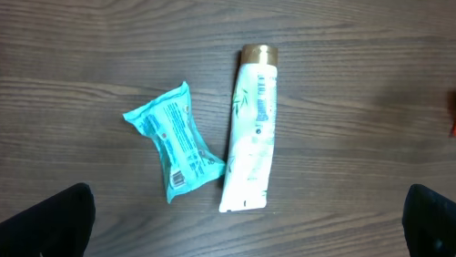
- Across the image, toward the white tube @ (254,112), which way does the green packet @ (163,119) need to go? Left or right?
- Right
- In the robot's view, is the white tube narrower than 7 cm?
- Yes
